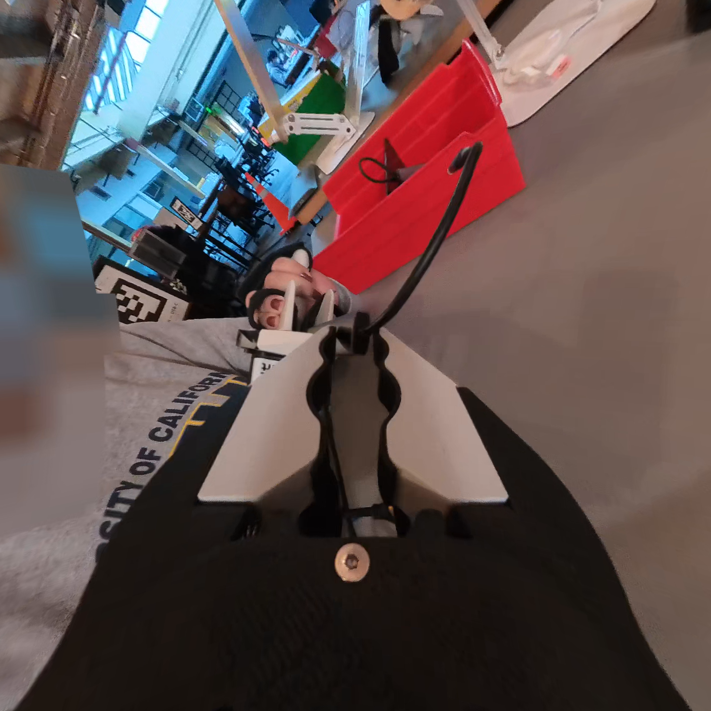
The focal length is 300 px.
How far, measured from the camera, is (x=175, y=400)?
13.48 inches

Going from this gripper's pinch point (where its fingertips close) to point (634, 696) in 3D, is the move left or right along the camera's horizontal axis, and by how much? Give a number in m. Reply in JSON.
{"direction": "right", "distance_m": 0.036}

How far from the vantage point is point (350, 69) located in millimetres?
774

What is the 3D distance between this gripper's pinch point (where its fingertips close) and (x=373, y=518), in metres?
0.222

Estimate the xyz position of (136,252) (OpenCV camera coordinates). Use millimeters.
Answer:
(-1627, -762, 2212)

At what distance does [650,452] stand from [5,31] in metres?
6.137

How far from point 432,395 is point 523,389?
0.193 meters

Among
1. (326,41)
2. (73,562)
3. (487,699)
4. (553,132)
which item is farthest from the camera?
(326,41)

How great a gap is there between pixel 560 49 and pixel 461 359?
443 millimetres

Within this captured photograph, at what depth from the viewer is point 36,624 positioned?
7.94 inches

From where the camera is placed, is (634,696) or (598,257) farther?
(598,257)

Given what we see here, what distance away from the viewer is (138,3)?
11.924 feet

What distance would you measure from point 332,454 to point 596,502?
0.263m

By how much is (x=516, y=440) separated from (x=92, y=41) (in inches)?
255.37

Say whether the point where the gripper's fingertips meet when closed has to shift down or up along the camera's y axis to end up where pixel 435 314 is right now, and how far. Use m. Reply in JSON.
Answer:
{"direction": "up", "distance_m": 0.035}

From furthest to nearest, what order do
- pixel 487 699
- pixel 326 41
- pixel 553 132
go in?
pixel 326 41 > pixel 553 132 > pixel 487 699

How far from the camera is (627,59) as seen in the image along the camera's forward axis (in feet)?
1.033

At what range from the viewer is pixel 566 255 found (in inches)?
10.64

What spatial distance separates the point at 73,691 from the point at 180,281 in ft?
9.400

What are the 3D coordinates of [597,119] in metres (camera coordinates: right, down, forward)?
(0.251, -0.245, 0.310)

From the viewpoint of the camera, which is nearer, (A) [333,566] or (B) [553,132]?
(A) [333,566]

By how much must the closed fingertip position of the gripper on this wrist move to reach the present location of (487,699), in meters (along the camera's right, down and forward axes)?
(0.017, 0.057, -0.116)

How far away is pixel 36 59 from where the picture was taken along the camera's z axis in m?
3.493

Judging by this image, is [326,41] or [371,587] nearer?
[371,587]

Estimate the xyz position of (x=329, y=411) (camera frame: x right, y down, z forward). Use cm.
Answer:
(-3.7, 7.8, 41.4)

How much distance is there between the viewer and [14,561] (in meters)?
0.215

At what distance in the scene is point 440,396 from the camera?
9.1cm
